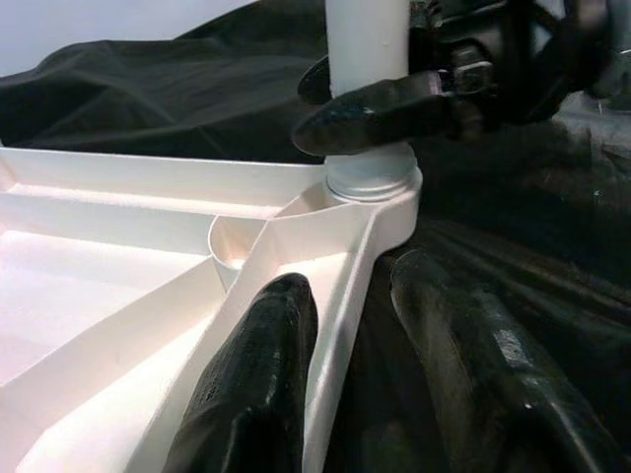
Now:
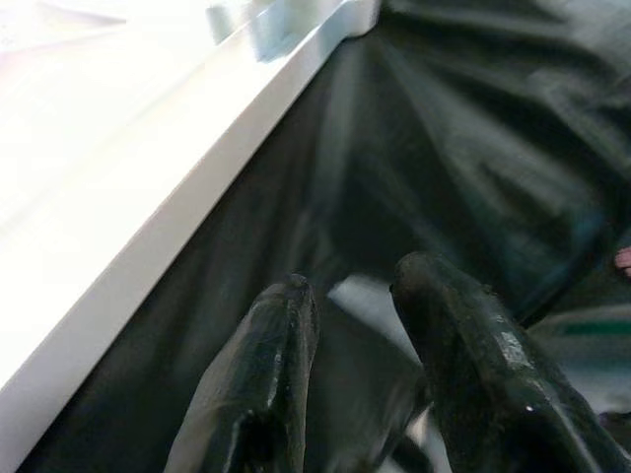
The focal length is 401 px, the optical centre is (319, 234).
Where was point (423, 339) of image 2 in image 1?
on the gripper
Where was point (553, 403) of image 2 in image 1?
on the gripper
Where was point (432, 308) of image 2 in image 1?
on the gripper
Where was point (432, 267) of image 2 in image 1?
on the gripper
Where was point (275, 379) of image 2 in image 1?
on the gripper
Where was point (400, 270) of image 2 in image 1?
on the gripper
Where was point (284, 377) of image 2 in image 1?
on the gripper
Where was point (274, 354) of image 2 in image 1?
on the gripper
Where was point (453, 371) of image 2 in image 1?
on the gripper
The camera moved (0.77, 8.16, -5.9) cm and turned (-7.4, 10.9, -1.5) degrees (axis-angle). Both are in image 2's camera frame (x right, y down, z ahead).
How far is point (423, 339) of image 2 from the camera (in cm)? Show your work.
Same point in image 1: it moves with the camera, so can't triangulate
Estimated depth ≈ 8.4 cm
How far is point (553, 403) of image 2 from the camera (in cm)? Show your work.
Same point in image 1: it moves with the camera, so can't triangulate
Estimated depth ≈ 5.5 cm
